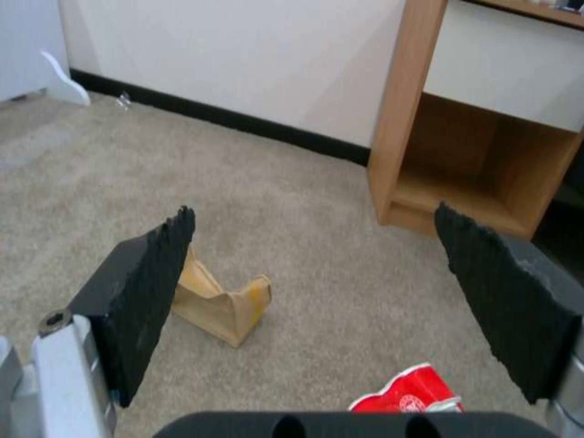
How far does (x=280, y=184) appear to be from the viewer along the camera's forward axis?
878 millimetres

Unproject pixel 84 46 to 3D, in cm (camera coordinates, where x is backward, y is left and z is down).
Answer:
(-105.8, 74.5, -46.6)

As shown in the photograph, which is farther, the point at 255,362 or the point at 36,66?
the point at 36,66

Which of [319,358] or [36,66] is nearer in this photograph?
[319,358]

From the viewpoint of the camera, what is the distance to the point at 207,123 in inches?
43.23

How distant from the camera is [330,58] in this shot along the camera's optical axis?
0.971m

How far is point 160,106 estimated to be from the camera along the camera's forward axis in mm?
1098

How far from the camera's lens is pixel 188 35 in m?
0.998

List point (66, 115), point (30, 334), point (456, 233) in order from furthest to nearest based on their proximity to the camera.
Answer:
point (66, 115) → point (30, 334) → point (456, 233)

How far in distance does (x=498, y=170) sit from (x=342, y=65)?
1.814 ft

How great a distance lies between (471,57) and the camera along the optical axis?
2.078 feet

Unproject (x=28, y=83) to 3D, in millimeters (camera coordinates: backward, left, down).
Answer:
(-937, 833, -324)

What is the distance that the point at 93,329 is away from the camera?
6.8 cm

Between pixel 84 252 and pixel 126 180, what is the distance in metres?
0.228

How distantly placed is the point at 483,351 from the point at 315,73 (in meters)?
0.762

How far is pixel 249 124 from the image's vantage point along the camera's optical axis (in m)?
1.085

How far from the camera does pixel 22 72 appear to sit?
2.991 ft

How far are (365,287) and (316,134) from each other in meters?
0.560

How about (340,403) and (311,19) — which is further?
(311,19)

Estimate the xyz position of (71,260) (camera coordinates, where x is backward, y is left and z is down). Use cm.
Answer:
(-53.0, 39.7, 5.5)

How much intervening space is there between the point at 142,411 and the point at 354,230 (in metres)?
0.556

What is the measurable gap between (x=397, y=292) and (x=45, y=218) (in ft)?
2.400

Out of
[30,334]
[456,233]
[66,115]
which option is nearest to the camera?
[456,233]
